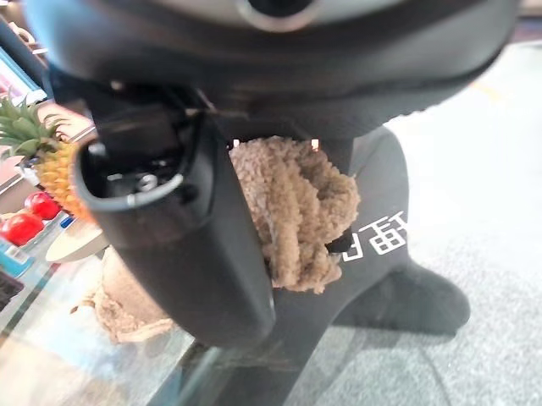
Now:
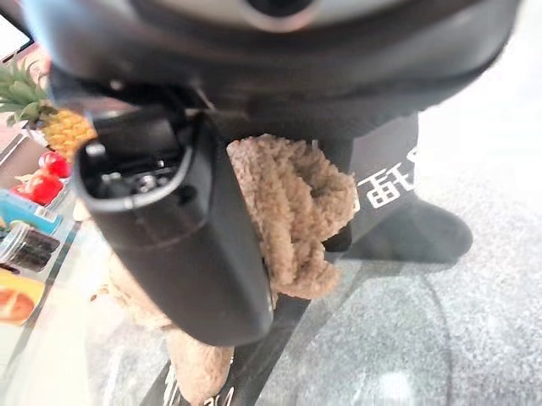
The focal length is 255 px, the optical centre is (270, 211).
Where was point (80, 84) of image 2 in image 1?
on the gripper
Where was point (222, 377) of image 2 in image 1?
out of view
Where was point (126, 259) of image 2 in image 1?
on the gripper
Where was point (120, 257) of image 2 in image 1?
on the gripper
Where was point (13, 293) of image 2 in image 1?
out of view
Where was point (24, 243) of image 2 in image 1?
out of view
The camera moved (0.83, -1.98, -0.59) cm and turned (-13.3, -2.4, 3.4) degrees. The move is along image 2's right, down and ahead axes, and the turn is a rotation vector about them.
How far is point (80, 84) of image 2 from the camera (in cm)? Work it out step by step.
In image 1: it moves with the camera, so can't triangulate
Depth by eye ~ 5.4 cm
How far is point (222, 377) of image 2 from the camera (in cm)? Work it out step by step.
In image 1: out of view, so can't triangulate
Depth by eye ~ 14.6 cm
